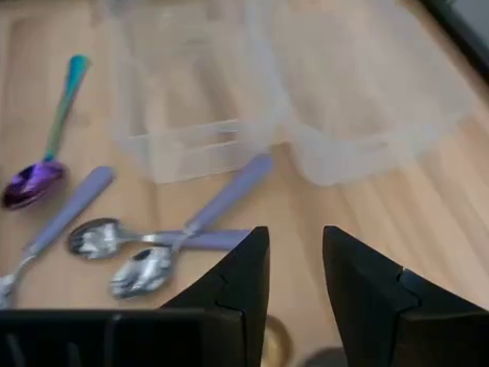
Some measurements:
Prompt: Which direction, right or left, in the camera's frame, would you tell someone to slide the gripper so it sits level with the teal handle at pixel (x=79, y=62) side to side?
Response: left

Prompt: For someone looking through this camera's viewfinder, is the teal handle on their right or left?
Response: left

